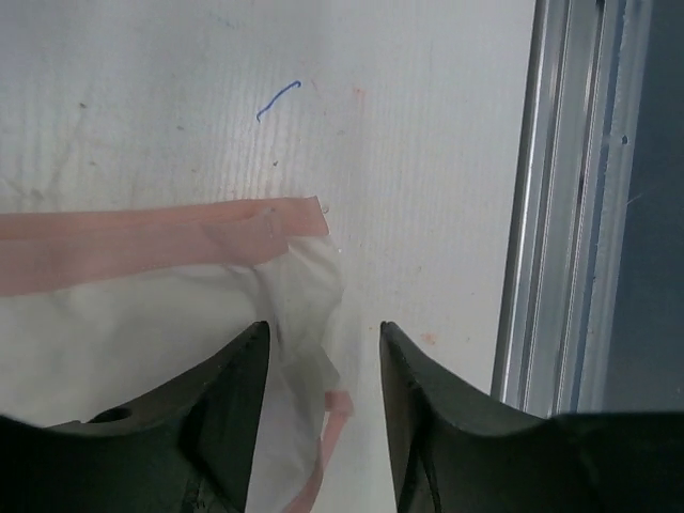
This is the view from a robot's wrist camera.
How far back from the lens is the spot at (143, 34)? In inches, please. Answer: 5.5
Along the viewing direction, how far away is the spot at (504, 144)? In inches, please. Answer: 8.6
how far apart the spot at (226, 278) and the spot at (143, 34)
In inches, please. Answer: 3.5
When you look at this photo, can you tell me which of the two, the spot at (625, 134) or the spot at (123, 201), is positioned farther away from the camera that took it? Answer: spot at (625, 134)
